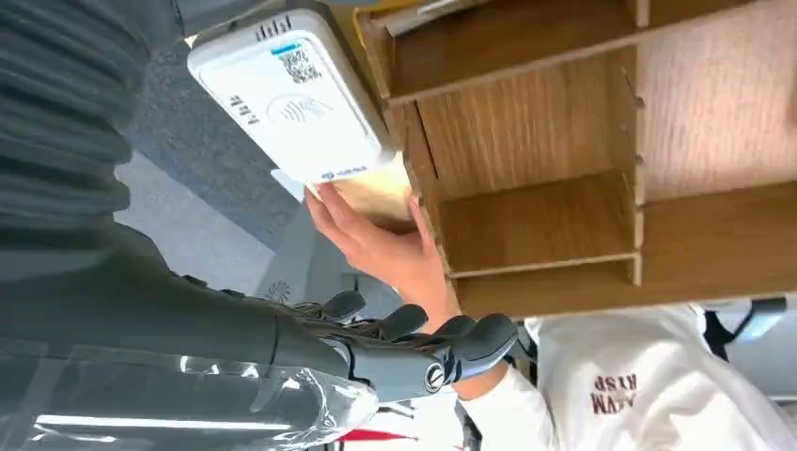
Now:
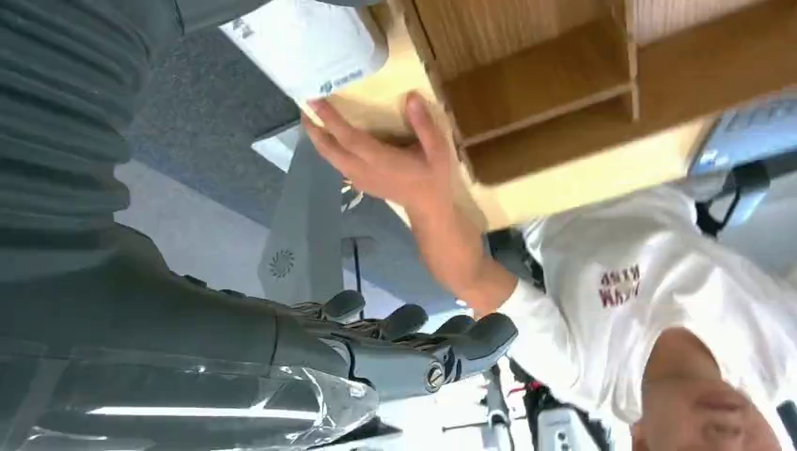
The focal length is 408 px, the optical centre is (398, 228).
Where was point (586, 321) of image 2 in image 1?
[573, 425]
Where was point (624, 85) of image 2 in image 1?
[627, 253]
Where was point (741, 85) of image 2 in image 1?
[753, 274]
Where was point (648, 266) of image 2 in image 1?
[646, 377]
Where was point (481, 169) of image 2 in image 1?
[467, 298]
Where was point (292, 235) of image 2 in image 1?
[293, 269]
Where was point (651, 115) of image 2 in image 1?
[654, 283]
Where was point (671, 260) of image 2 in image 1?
[672, 375]
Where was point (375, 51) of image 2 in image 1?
[382, 151]
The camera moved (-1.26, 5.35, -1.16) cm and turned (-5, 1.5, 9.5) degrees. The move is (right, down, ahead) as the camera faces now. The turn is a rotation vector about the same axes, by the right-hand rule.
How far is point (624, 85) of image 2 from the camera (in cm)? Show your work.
Same point in image 1: (627, 253)
Lens distortion: small
Without the rotation = (627, 253) rotated by (5, -1.5, -9.5) degrees = (612, 181)
Parallax in y = 181 - 85 = 96 px
Pixels from centre = 181 - 228 = -47 px
Depth = (focal length × move down - pixels from centre × move ahead) / parallax = (408 × 5.35 - (-47) × (-1.16)) / 96 = (2182.8 - 54.52) / 96 = 2128.28 / 96 = 22.2 cm
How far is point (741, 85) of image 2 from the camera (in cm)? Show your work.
Same point in image 1: (753, 274)
Lens distortion: small
Without the rotation = (753, 274) rotated by (5, -1.5, -9.5) degrees = (734, 181)
Parallax in y = 181 - 85 = 96 px
Pixels from centre = 181 - 228 = -47 px
Depth = (focal length × move down - pixels from centre × move ahead) / parallax = (408 × 5.35 - (-47) × (-1.16)) / 96 = (2182.8 - 54.52) / 96 = 2128.28 / 96 = 22.2 cm
